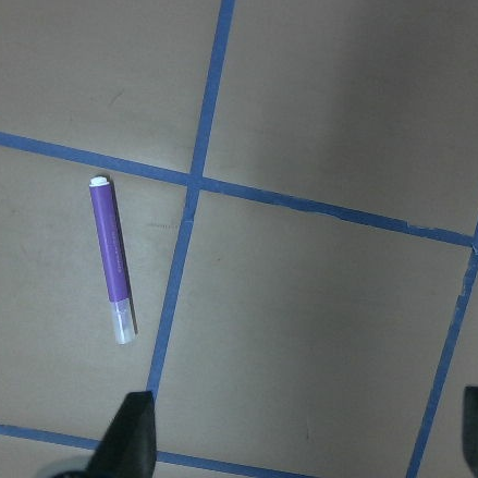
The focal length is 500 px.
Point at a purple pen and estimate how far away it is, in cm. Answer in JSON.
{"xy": [100, 186], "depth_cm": 38.4}
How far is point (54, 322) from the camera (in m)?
0.412
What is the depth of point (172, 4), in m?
0.377
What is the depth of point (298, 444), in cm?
44.5
